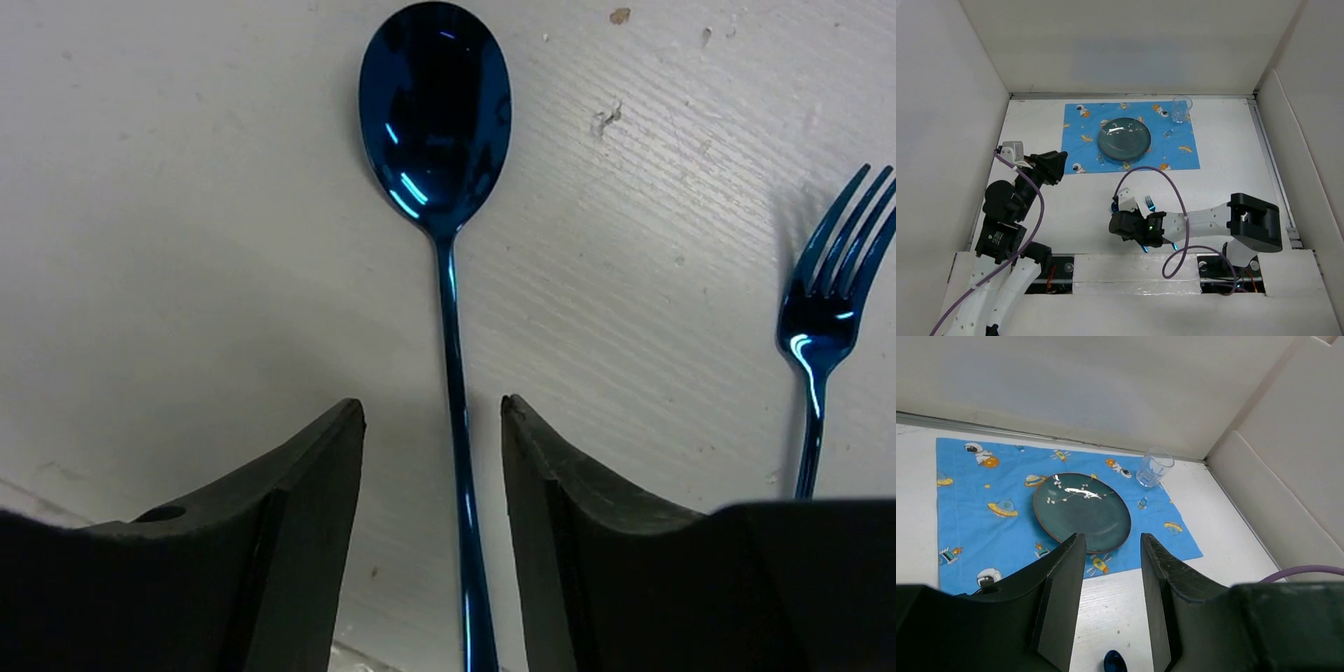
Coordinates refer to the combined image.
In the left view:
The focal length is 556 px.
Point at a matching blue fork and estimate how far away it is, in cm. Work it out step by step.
Position in the image: (826, 329)
Edge pixels: (780, 311), (858, 336)
Span in pixels = √((858 - 780)² + (336 - 311)²) = 82 px
Physical span ≈ 2.3 cm
Distance from the camera = focal length × physical span / span in pixels = 556 × 2.3 / 82 = 15.6 cm
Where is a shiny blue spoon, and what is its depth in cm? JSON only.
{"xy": [434, 119], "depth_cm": 14.5}
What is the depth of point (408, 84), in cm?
14.2
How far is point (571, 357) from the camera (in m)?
0.165
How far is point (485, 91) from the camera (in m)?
0.143
